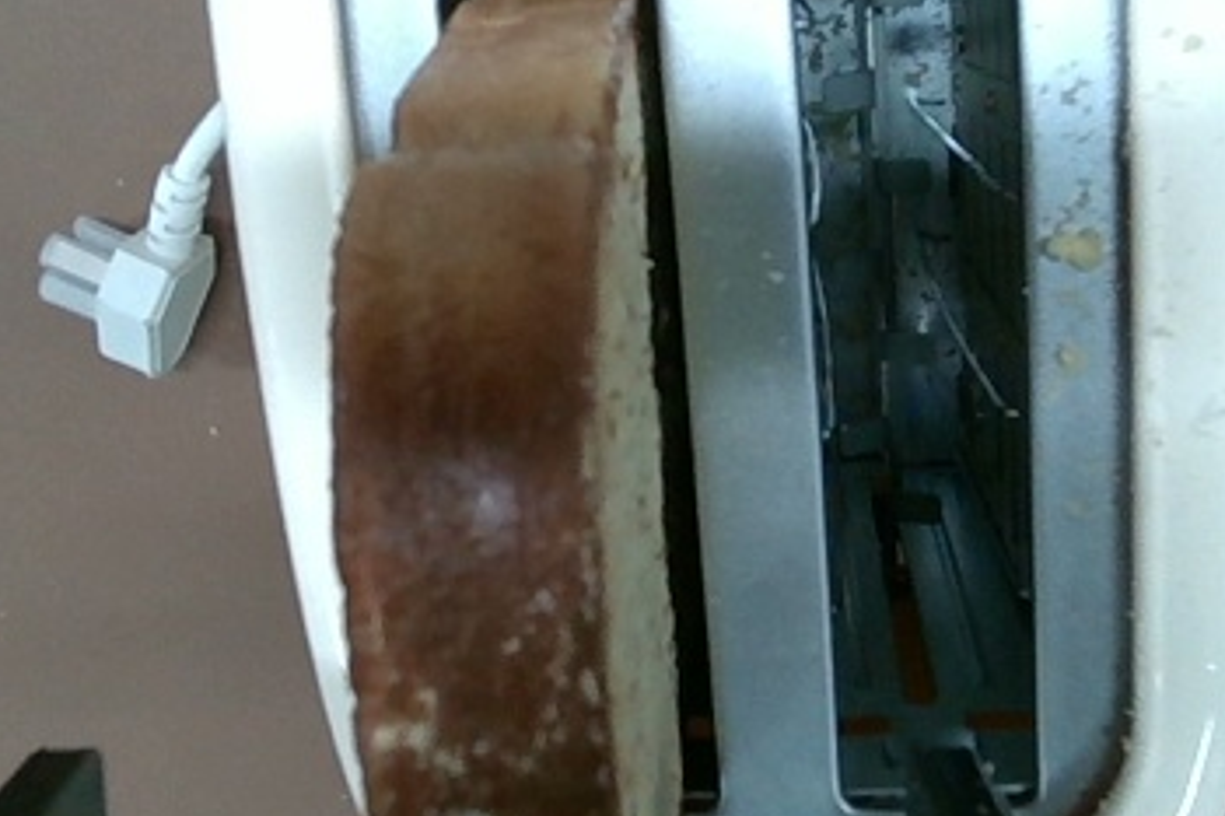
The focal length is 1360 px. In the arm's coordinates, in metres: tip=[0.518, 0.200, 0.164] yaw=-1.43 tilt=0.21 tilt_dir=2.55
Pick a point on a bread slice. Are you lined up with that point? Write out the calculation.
Bread slice: pixel (495, 327)
Going straight down, the gripper lands at: (654, 344)
Offset right in the picture ≈ 0.012 m (measured parallel to the ground, though from here the point appears left of the landing spot)
Offset up in the picture ≈ 0.073 m
Picture right, in the arm's axes = (cos(yaw), sin(yaw)) = (cos(-1.43), sin(-1.43)) = (0.140, -0.990)
Picture up, in the arm's axes = (-sin(yaw), cos(yaw)) = (0.990, 0.140)
Move = offset right · picture right + offset up · picture up = 0.012 · (0.140, -0.990) + 0.073 · (0.990, 0.140) = (0.074, -0.002) m
Goal = tip + move = (0.518, 0.200) + (0.074, -0.002) = (0.592, 0.198) m
Distance to move = √(0.074² + (-0.002)²) = 0.074 m
Lined up (within 0.02 m)? 0.074 ≥ 0.02, so no
